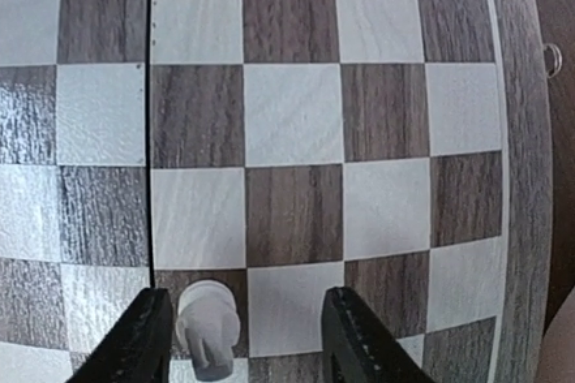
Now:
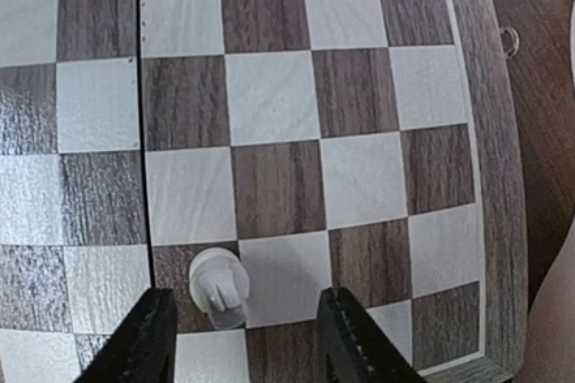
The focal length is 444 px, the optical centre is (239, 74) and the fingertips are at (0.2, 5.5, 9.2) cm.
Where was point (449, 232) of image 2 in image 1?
[470, 266]
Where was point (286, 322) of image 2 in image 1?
[291, 353]
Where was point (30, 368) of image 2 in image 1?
[24, 381]
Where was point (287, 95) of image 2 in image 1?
[310, 113]
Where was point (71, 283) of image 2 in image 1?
[68, 301]
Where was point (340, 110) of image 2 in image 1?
[368, 131]
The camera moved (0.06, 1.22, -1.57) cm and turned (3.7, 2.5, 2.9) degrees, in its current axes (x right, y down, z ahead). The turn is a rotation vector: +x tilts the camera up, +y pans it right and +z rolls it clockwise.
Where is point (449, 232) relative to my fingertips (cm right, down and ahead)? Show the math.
In image 1: (470, 266)
Lens distortion: too large to triangulate
Depth by eye ≈ 14.1 cm
Right of the camera ≈ 7.6 cm
Down from the camera ≈ 5.7 cm
Offset = (right, down, depth) - fingertips = (7.6, 5.7, 14.1) - (0.2, 5.5, 9.2) = (7.4, 0.2, 4.9) cm
Would closing now pinch that exact spot? no
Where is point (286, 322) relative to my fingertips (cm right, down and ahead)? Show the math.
In image 1: (291, 353)
Lens distortion: too large to triangulate
Depth by eye ≈ 13.0 cm
Right of the camera ≈ 1.5 cm
Down from the camera ≈ 8.2 cm
Offset = (right, down, depth) - fingertips = (1.5, 8.2, 13.0) - (0.2, 5.5, 9.2) = (1.3, 2.7, 3.8) cm
Would closing now pinch that exact spot? no
